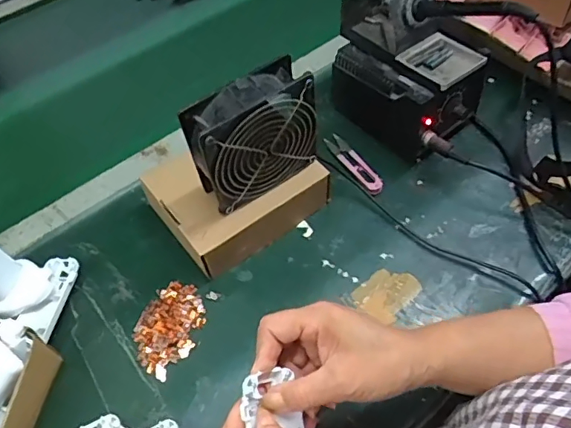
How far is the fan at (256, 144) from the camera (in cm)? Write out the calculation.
Edges: (195, 166), (315, 99)
Real span ≈ 13.3 cm
Span in pixels = √((315 − 195)² + (166 − 99)²) = 137 px
Focal length ≈ 500 px
Depth = focal length × real span / span in pixels = 500 × 13.3 / 137 = 48.5 cm
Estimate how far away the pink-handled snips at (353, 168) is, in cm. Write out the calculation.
Edges: (324, 138), (378, 194)
Real span ≈ 9.4 cm
Span in pixels = √((378 − 324)² + (194 − 138)²) = 78 px
Depth = focal length × real span / span in pixels = 500 × 9.4 / 78 = 60.3 cm
